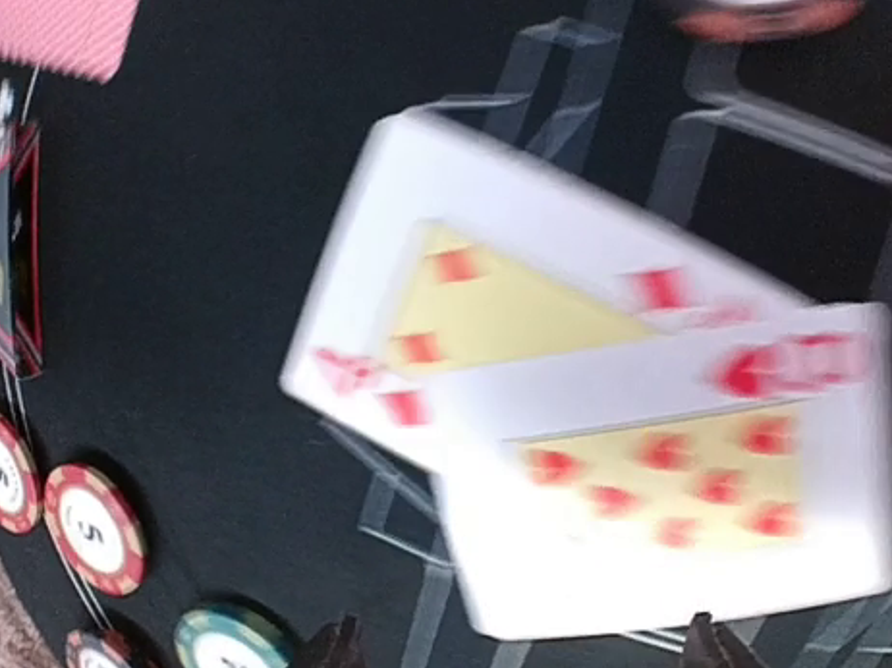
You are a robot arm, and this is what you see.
<question>If a sheet were pulled sideways across the picture so it covered the card at (473, 257) before the green chip at (234, 653), which side would it come from, left or right?</question>
<answer>Right.</answer>
<question>If the aim is to nudge the green chip at (234, 653) so it ends up nearer the card at (473, 257), should the gripper contact the green chip at (234, 653) on its left or right side from the camera's perspective?</question>
<answer>Left.</answer>
<question>Scanning upward from the bottom edge of the image, which of the green chip at (234, 653) or the card at (473, 257) do you hit first?</question>
<answer>The green chip.</answer>
